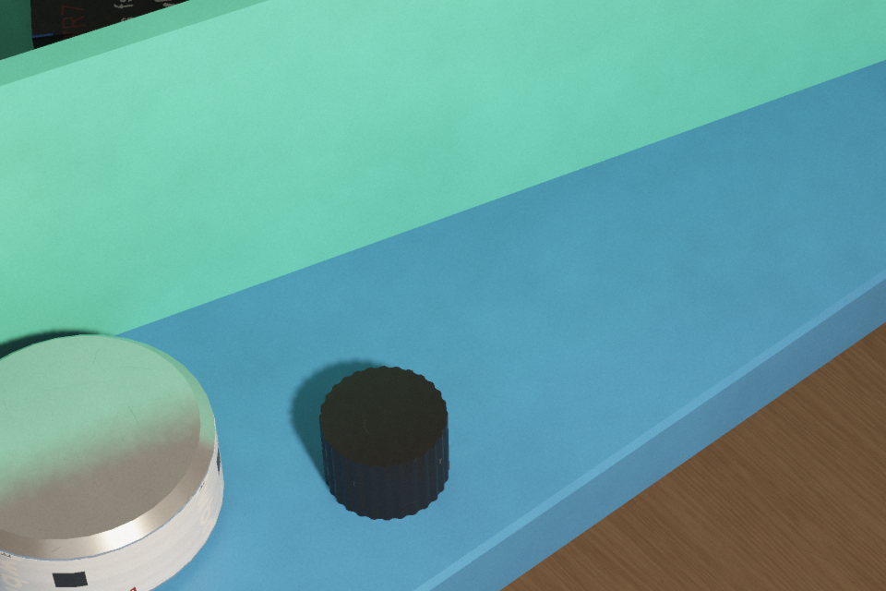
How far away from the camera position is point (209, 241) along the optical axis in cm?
71.6

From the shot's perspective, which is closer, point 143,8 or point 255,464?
point 255,464

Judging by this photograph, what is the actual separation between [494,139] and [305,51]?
93 millimetres

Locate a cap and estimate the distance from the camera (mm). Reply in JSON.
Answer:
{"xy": [385, 442], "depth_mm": 661}

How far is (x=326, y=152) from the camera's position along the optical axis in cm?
71.2

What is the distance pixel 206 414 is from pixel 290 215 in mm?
91

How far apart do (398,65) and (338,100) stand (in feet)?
0.073

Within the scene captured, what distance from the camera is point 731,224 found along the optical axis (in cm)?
75.5

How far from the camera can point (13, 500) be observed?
0.640 m

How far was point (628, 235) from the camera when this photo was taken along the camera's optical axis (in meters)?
0.753

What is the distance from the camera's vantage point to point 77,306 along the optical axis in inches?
27.95

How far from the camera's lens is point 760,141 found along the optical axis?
2.566ft

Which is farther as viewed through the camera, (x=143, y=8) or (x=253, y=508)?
(x=143, y=8)

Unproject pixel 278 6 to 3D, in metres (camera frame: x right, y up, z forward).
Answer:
(-0.049, 0.087, 0.659)

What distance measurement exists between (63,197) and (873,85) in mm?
305

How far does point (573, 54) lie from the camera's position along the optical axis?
0.732 meters

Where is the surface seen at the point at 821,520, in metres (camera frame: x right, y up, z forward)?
(0.297, -0.176, 1.721)

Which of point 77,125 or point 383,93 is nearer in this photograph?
point 77,125
